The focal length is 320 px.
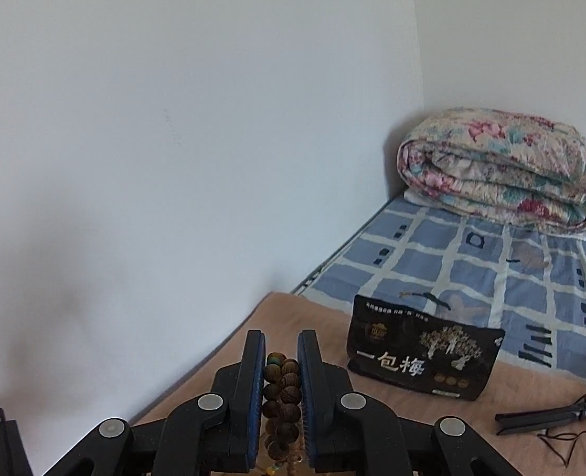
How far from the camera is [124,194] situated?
0.397m

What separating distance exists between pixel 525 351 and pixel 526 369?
0.066 m

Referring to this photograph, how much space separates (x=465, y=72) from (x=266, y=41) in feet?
3.430

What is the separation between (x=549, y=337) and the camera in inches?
19.23

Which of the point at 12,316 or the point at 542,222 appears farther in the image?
the point at 542,222

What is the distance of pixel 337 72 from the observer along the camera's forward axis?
2.394 ft

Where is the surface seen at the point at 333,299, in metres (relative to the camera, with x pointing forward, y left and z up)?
(0.706, -0.091, -0.137)

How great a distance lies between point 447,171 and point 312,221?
51.5cm

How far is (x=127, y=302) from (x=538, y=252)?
101.5 cm

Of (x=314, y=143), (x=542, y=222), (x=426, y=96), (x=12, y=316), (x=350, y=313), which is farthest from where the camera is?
(x=426, y=96)

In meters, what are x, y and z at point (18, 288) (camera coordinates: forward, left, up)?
(0.292, 0.342, -0.058)

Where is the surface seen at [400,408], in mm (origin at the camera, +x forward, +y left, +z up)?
(435, -171, -262)

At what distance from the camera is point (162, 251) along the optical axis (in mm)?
469

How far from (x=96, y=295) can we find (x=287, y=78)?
0.525 meters

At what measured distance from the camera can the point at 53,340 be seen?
0.338 metres

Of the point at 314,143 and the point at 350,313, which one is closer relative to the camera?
the point at 350,313

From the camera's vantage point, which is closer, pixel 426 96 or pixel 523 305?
pixel 523 305

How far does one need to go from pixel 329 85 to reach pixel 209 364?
26.26 inches

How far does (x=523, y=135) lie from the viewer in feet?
2.480

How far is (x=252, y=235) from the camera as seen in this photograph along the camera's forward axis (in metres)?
0.621

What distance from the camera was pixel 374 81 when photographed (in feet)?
2.931

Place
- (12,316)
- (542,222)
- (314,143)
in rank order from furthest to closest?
(542,222) → (314,143) → (12,316)

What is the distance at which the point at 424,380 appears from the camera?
0.434m
